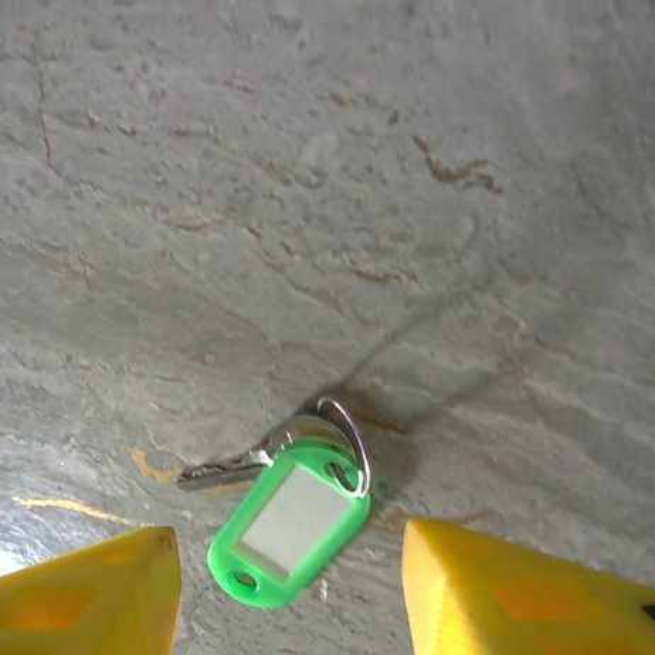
the green tag width, estimated (m):
0.02
the green tag camera distance (m):
0.12
